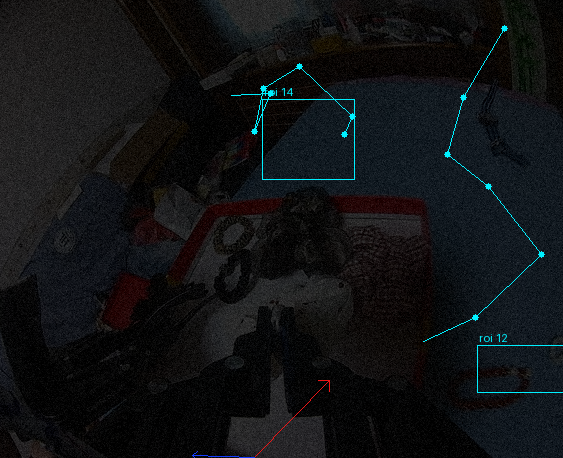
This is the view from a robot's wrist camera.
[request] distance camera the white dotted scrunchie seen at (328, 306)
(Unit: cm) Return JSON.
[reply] {"estimate_cm": 12.5}
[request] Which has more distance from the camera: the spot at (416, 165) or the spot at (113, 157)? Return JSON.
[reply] {"estimate": "spot at (113, 157)"}
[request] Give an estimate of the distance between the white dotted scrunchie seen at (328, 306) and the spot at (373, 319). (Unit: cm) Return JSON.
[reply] {"estimate_cm": 5.6}
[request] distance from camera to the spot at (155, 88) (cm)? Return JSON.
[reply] {"estimate_cm": 123.9}
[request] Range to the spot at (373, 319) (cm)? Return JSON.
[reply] {"estimate_cm": 15.8}
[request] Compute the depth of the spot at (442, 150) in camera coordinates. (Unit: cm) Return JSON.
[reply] {"estimate_cm": 27.9}
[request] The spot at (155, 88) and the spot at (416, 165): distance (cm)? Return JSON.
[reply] {"estimate_cm": 160.4}
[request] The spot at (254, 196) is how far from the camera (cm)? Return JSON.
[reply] {"estimate_cm": 36.6}
